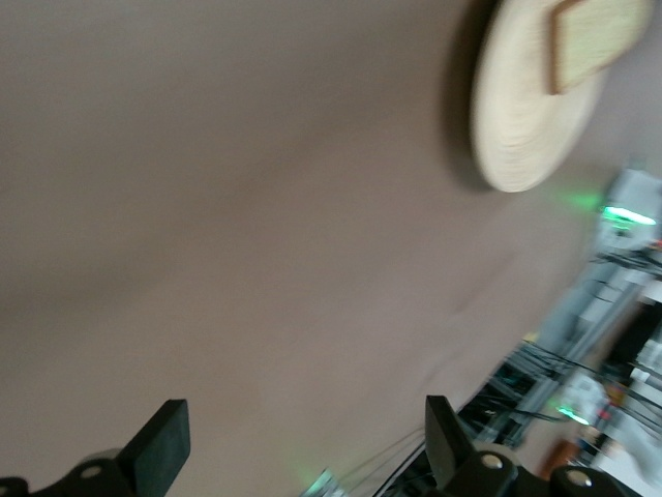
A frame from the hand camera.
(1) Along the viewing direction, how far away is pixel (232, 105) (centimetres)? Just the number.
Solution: 31.9
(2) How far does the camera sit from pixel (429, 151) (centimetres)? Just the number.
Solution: 48.2
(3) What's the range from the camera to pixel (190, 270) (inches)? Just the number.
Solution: 14.0
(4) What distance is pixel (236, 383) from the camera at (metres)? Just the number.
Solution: 0.444
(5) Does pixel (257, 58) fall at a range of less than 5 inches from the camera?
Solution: no
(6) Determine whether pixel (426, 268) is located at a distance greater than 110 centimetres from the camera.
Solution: no
